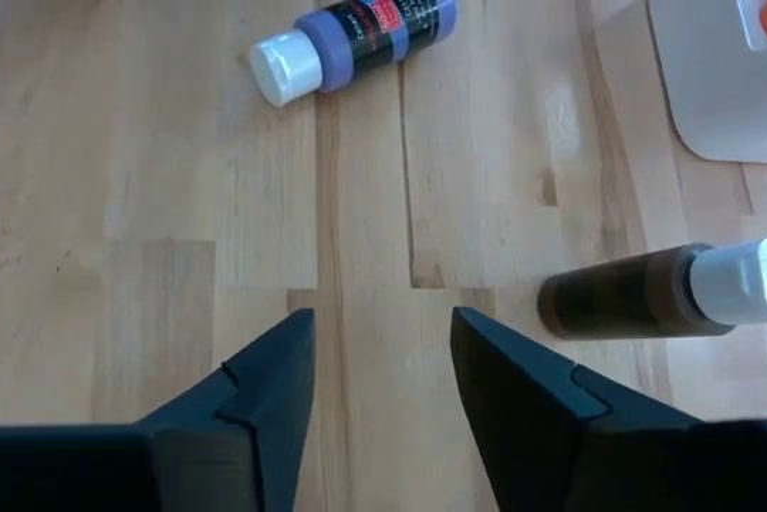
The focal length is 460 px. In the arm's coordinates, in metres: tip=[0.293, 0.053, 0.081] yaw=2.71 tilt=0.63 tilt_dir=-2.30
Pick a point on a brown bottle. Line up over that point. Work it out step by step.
Brown bottle: pixel (672, 292)
Going straight down, the gripper lands at: (328, 346)
Gap right in the image ≈ 0.110 m
Gap up in the image ≈ 0.017 m
Image right, in the arm's axes = (cos(yaw), sin(yaw)) = (cos(2.71), sin(2.71)) = (-0.908, 0.418)
Image up, in the arm's axes = (-sin(yaw), cos(yaw)) = (-0.418, -0.908)
Move = gap right * image right + gap up * image up = 0.110 * (-0.908, 0.418) + 0.017 * (-0.418, -0.908) = (-0.107, 0.031) m
Target = tip + move = (0.293, 0.053) + (-0.107, 0.031) = (0.186, 0.084) m
Length of the move = sqrt((-0.107)^2 + 0.031^2) = 0.111 m
Lined up before the move (within 0.02 m)? 0.111 >= 0.02, so no
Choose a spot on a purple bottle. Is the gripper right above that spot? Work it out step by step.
Purple bottle: pixel (352, 43)
Going straight down, the gripper lands at: (328, 346)
Gap right in the image ≈ 0.003 m
Gap up in the image ≈ 0.125 m
Image right, in the arm's axes = (cos(yaw), sin(yaw)) = (cos(2.71), sin(2.71)) = (-0.908, 0.418)
Image up, in the arm's axes = (-sin(yaw), cos(yaw)) = (-0.418, -0.908)
Move = gap right * image right + gap up * image up = 0.003 * (-0.908, 0.418) + 0.125 * (-0.418, -0.908) = (-0.055, -0.112) m
Target = tip + move = (0.293, 0.053) + (-0.055, -0.112) = (0.238, -0.059) m
Length of the move = sqrt((-0.055)^2 + (-0.112)^2) = 0.125 m
Lined up (within 0.02 m)? 0.125 >= 0.02, so no
